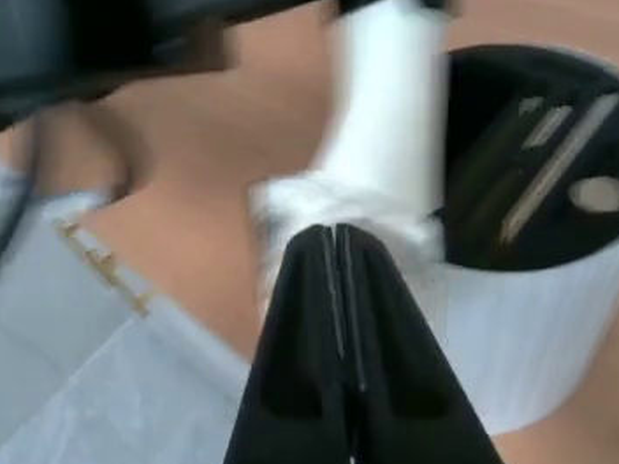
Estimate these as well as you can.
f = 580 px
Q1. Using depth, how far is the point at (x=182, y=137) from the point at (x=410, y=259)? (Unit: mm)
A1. 548 millimetres

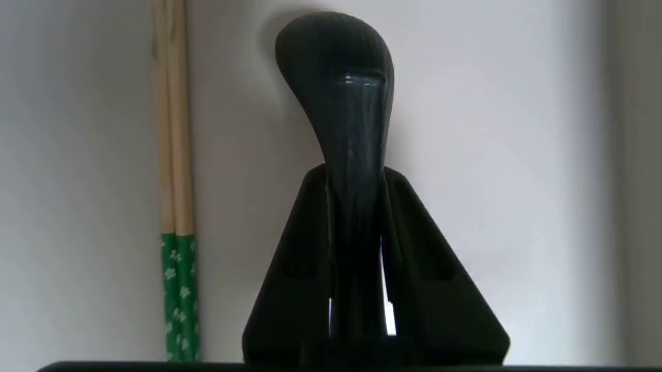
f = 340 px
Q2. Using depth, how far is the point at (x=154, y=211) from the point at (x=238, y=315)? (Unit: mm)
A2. 66 millimetres

